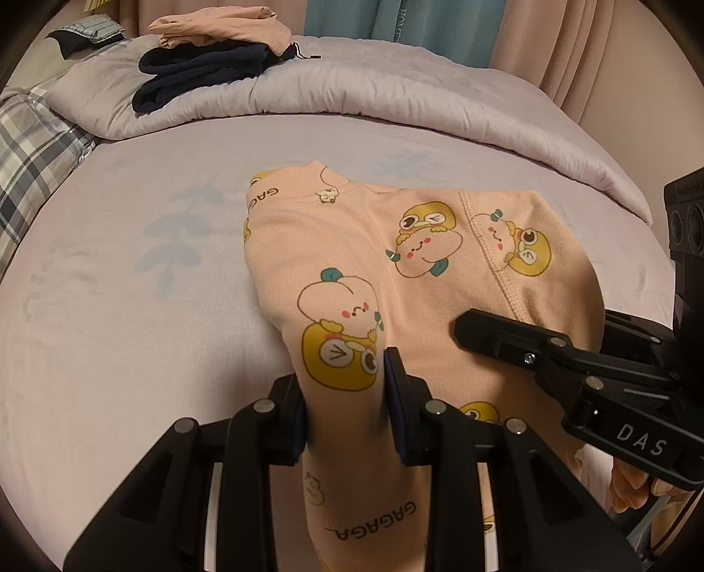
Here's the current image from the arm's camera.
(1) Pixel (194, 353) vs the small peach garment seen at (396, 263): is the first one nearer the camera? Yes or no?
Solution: Yes
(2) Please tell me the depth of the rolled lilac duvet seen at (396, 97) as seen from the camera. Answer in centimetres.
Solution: I'd estimate 31.2 centimetres.
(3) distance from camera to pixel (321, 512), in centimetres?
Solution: Depth: 8.0 centimetres.
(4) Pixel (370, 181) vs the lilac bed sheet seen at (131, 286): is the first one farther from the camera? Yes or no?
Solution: Yes
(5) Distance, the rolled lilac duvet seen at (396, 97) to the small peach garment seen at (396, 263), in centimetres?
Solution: About 29.3 centimetres.
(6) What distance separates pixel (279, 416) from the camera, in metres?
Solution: Somewhere near 0.077 metres.
